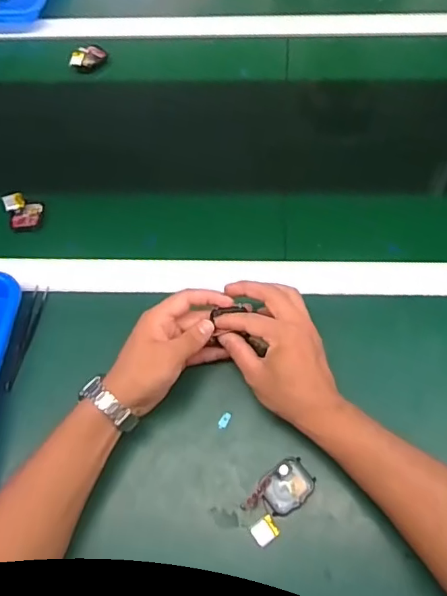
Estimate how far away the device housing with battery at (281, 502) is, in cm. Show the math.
Edges: (304, 465), (249, 533)
Real size across the view ≈ 7.7 cm
Apparent size = √((304 - 249)² + (533 - 465)²) = 87 px
Focal length ≈ 510 px
Distance from the camera = focal length · real size / apparent size = 510 · 7.7 / 87 = 45.1 cm
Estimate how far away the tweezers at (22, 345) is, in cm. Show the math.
Edges: (37, 288), (8, 391)
Real size across the view ≈ 11.4 cm
Apparent size = √((37 - 8)² + (391 - 288)²) = 107 px
Distance from the camera = focal length · real size / apparent size = 510 · 11.4 / 107 = 54.3 cm
